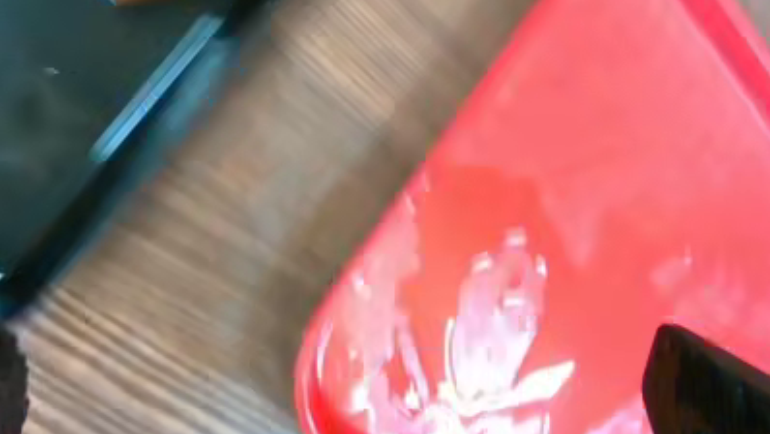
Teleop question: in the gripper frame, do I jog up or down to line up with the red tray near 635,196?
It's down.

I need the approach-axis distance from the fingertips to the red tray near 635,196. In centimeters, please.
20.8 cm along the approach axis.

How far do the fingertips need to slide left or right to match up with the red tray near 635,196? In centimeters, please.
Maybe 15.7 cm to the right.

